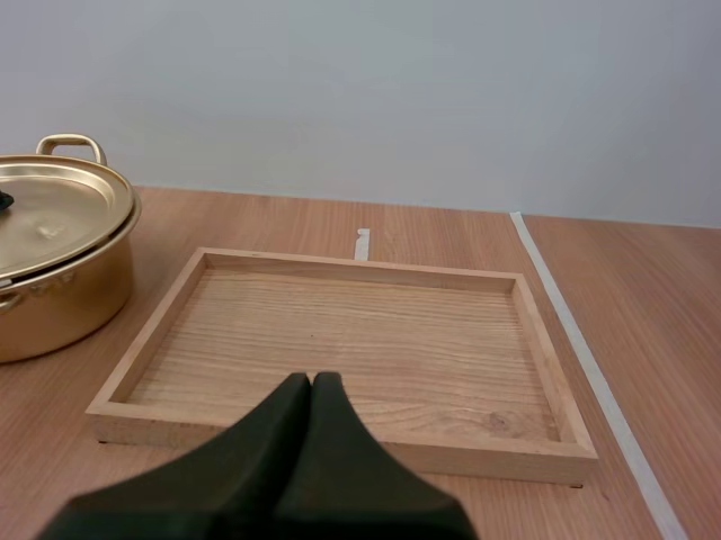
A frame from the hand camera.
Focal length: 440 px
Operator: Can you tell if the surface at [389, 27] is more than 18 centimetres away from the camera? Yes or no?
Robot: yes
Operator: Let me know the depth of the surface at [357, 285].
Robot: 34.6 centimetres
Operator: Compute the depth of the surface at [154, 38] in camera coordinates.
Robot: 39.4 centimetres
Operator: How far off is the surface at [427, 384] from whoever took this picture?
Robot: 27.1 centimetres
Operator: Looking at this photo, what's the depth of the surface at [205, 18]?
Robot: 38.2 centimetres
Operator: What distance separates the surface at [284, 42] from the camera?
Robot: 39.0 centimetres
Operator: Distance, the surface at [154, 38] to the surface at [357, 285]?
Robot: 29.3 centimetres
